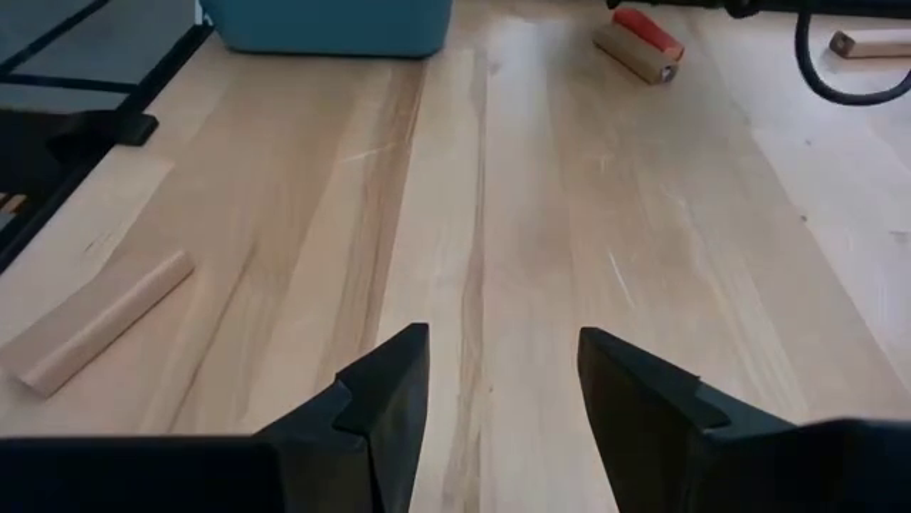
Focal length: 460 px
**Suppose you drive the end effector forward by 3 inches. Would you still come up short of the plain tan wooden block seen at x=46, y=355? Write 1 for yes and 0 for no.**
0

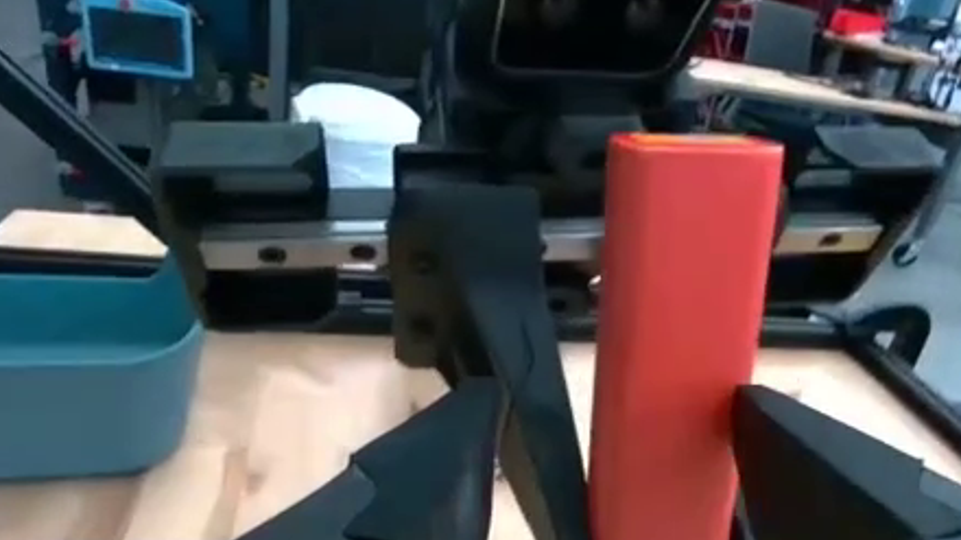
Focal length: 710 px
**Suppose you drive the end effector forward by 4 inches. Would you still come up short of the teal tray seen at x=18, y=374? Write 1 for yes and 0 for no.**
1

